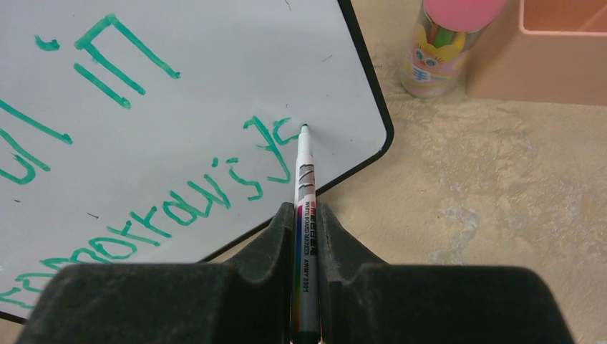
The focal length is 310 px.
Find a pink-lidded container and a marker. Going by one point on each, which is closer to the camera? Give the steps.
Pink-lidded container: at (452, 21), depth ≈ 16.5 cm
Marker: at (304, 297), depth ≈ 9.5 cm
Comparison: 9.5 < 16.5
Closer to the camera: marker
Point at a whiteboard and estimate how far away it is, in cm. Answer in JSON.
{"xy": [163, 93], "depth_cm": 15.8}
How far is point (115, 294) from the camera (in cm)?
3.3
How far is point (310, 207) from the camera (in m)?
0.130
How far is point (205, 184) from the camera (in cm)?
20.0
